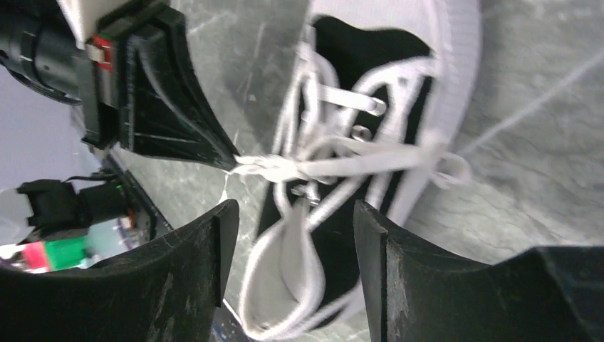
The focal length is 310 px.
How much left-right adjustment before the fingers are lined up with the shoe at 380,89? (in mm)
right by 41 mm
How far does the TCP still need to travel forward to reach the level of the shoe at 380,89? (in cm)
about 4.5 cm
